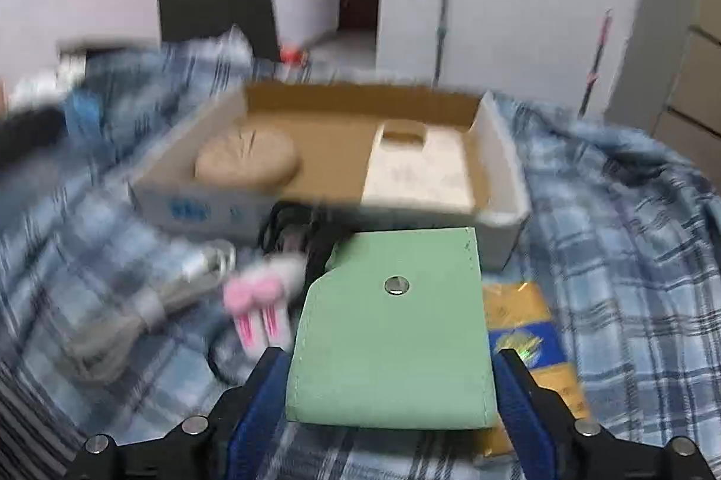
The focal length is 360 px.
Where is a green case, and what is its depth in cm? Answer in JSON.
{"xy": [376, 359], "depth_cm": 11.7}
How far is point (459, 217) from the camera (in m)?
0.179
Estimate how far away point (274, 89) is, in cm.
31.4
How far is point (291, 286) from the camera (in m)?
0.160
